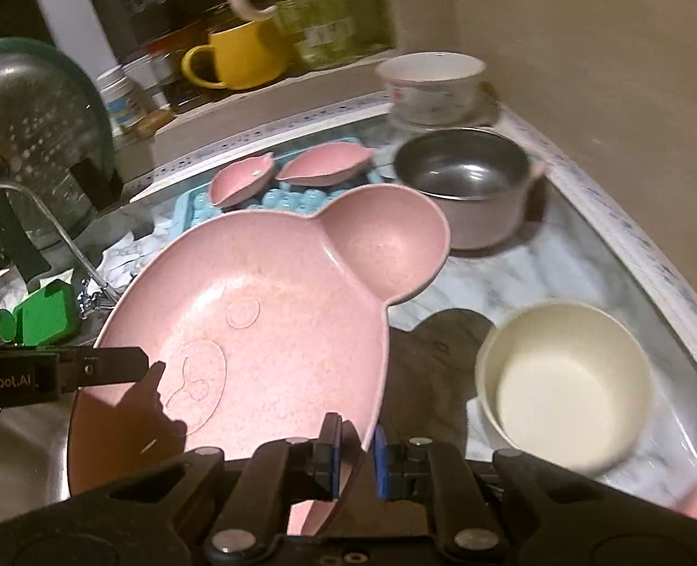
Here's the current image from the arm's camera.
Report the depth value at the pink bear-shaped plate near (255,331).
The pink bear-shaped plate near (255,331) sits about 0.20m away.
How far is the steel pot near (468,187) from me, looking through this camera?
Close to 0.38m.
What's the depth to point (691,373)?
Maybe 0.21m.
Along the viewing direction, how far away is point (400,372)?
0.30m, roughly.
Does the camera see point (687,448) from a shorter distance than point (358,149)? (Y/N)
Y
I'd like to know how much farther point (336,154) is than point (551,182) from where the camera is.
Roughly 0.10m farther from the camera.
